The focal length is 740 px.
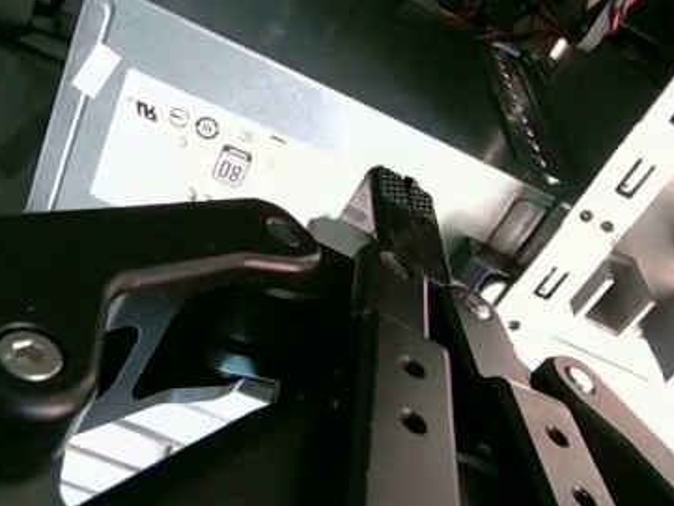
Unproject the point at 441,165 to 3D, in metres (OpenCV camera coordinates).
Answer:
(0.029, -0.025, 0.208)

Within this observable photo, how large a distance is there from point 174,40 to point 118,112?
0.027 m

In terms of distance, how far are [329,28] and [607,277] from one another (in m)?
0.203

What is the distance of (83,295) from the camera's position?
83mm

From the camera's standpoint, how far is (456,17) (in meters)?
0.320

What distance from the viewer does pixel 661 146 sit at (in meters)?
0.185

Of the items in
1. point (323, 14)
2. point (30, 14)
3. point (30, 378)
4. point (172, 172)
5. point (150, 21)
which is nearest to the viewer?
point (30, 378)

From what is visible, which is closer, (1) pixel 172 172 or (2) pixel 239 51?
(2) pixel 239 51

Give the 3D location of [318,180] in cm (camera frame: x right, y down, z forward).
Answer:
(-0.5, -2.1, 21.3)

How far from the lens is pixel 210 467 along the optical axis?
76 mm

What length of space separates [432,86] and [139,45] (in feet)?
0.312

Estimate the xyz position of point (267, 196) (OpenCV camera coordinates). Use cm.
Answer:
(-2.0, -1.6, 21.7)

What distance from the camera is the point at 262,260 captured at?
0.108 meters

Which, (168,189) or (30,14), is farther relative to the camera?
(30,14)

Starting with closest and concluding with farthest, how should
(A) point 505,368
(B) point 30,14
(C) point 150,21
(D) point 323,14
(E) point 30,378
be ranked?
1. (E) point 30,378
2. (A) point 505,368
3. (C) point 150,21
4. (D) point 323,14
5. (B) point 30,14

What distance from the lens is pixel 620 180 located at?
19.1 cm

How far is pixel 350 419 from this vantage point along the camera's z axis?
0.272 feet

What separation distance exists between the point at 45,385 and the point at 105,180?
6.14 inches

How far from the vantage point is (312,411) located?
9.0 centimetres

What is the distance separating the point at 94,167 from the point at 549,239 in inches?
5.18

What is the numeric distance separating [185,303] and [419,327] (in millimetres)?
35

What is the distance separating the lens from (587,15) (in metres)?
0.190

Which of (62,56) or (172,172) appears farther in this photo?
(62,56)
